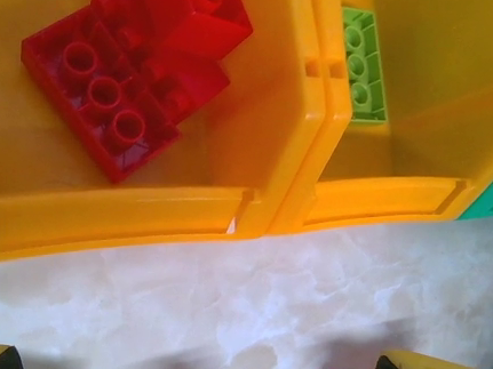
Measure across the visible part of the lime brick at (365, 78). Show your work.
Physical size ≈ 6.3 cm
Endpoints: (358, 8), (370, 123)
Size in the image = √((370 - 358)² + (123 - 8)²) = 116 px
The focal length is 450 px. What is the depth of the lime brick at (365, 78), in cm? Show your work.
Depth = focal length × physical size / size in the image = 450 × 6.3 / 116 = 24.4 cm
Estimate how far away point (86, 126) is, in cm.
17.3
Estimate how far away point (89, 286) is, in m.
0.193
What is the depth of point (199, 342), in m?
0.210
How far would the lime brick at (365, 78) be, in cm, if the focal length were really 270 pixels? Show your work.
Depth = focal length × physical size / size in the image = 270 × 6.3 / 116 = 14.7 cm
